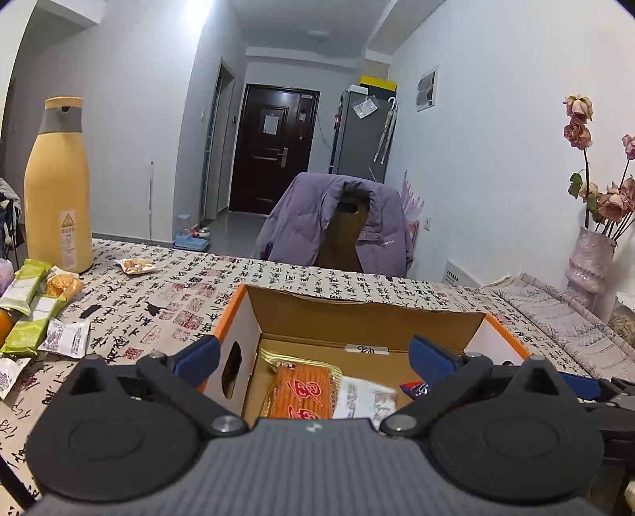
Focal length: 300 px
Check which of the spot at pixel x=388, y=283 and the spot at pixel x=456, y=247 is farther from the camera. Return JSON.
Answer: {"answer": "spot at pixel x=456, y=247"}
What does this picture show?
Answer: A black gripper is in front of an open cardboard box holding a few snack packets, on a table covered with a patterned cloth in a home.
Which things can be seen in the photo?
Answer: A yellow flask, snack packets, an open cardboard box, a purple jacket on a chair, a vase of flowers, a fridge, a dark door and a black gripper.
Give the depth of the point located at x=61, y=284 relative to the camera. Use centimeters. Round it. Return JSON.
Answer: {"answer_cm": 32}
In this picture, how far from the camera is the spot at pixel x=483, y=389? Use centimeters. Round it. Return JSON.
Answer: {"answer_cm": 8}
